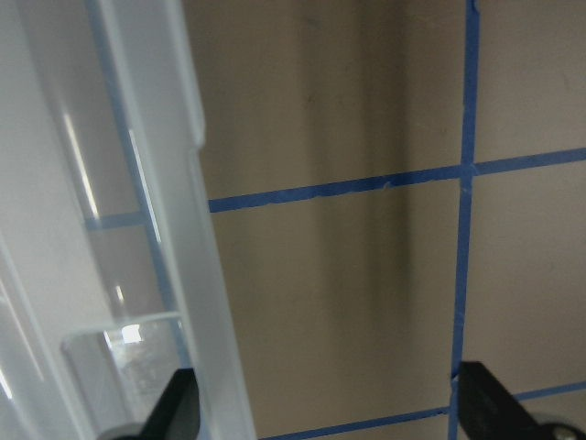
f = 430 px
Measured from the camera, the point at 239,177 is 30.6 cm away.
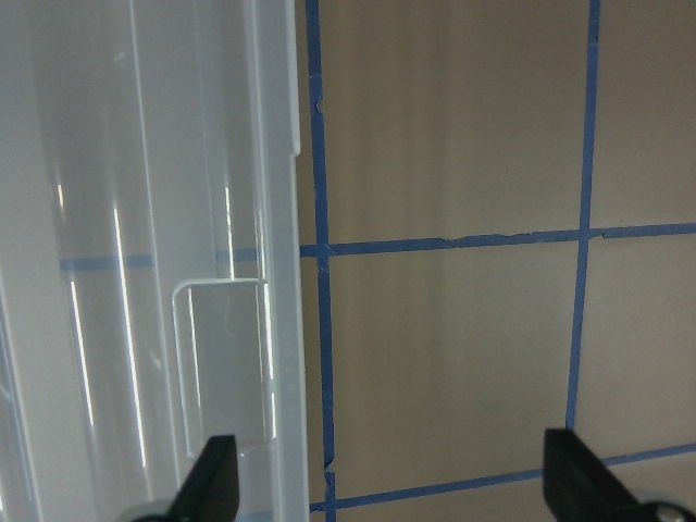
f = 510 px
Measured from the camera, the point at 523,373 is 47.7 cm away.
